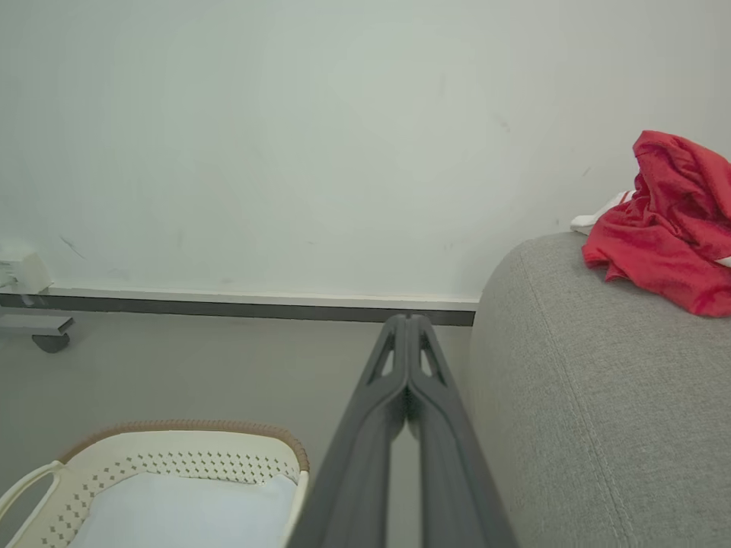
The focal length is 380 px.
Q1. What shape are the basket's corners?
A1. Rounded

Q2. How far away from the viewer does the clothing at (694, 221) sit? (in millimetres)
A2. 274mm

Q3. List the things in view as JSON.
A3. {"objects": ["basket with white lining", "crumpled red cloth", "grey upholstered furniture", "gripper", "wall", "floor", "caster wheel"]}

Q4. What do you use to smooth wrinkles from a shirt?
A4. An iron

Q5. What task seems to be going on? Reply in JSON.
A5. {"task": "possibly putting the clothing into the basket"}

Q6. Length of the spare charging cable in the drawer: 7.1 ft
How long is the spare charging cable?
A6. The spare charging cable is 7.1 ft long.

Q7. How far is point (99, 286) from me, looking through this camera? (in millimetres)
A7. 944mm

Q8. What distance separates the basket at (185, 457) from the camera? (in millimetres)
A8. 492mm

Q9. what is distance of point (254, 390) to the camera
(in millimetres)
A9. 718mm

